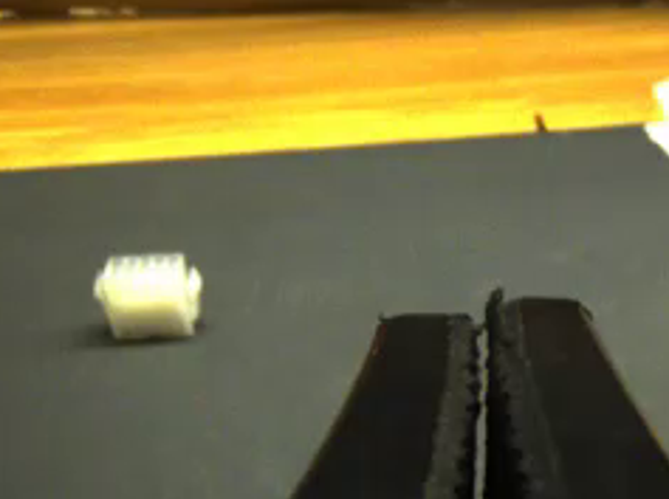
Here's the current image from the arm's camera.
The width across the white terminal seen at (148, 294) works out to 2.6 cm.
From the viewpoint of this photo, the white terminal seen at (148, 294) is 46.1 cm away.
